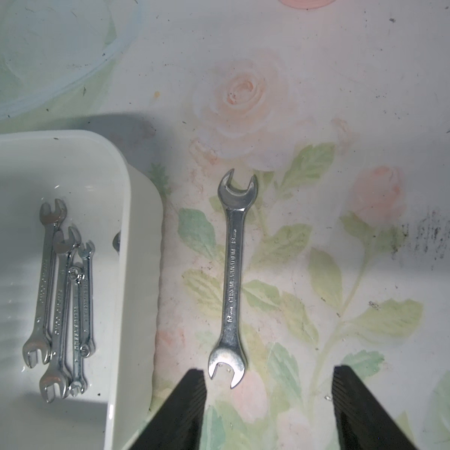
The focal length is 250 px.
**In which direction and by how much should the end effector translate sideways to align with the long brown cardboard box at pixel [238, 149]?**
can't see any long brown cardboard box

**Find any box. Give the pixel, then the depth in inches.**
[128, 203], 6.9 in

